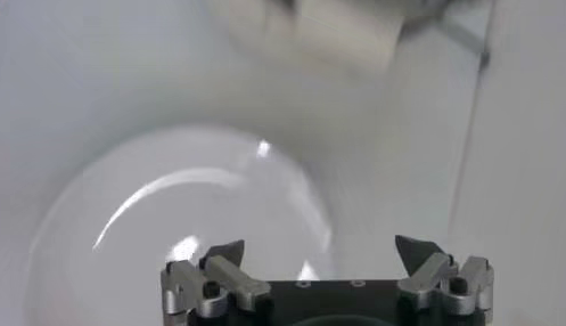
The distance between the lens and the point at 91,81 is 390 mm.
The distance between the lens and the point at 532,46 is 511 mm.
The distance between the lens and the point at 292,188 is 445 mm.
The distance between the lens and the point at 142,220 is 403 mm.
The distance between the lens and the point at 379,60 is 280 mm.
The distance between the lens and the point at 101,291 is 390 mm.
